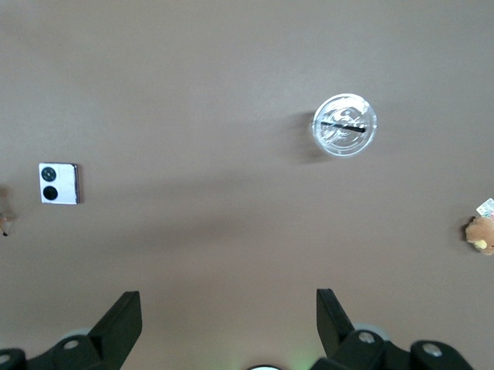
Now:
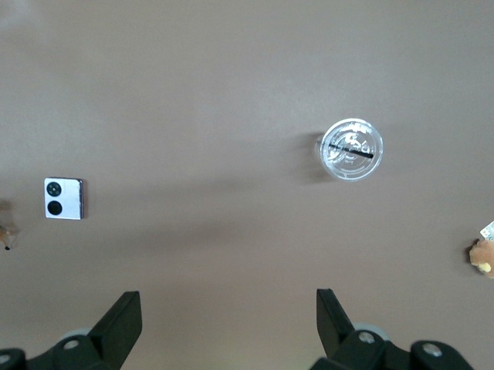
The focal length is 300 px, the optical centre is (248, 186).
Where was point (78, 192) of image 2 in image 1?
[73, 177]
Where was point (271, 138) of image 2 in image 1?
[265, 118]
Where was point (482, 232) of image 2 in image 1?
[478, 209]
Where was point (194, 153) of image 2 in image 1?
[188, 135]
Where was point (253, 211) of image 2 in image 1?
[248, 192]
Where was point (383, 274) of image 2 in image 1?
[379, 253]
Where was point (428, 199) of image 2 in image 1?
[424, 177]
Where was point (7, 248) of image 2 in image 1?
[5, 234]
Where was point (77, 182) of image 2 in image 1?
[72, 167]
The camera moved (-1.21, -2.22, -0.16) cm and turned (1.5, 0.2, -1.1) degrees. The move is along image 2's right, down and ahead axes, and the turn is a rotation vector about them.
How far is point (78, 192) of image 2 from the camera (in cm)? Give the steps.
Same point in image 1: (73, 177)
Lens distortion: small
With the camera's turn undone = (73, 177) rotated by (-1.5, -0.2, 1.1) degrees = (72, 181)
Shift in y = 181 - 192 = -11 px
Pixels from centre = 181 - 186 = -5 px
Depth = (focal length * move down - pixels from centre * move ahead) / shift = (300 * (-2.22) - (-5) * (-0.16)) / (-11) = (-666 - 0.8) / (-11) = -666.8 / (-11) = 60.6 cm
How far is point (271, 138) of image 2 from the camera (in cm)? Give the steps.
Same point in image 1: (265, 118)
Lens distortion: small
With the camera's turn undone = (265, 118) rotated by (-1.5, -0.2, 1.1) degrees = (265, 127)
Shift in y = 127 - 138 = -11 px
Pixels from centre = 127 - 186 = -59 px
Depth = (focal length * move down - pixels from centre * move ahead) / shift = (300 * (-2.22) - (-59) * (-0.16)) / (-11) = (-666 - 9.44) / (-11) = -675.44 / (-11) = 61.4 cm
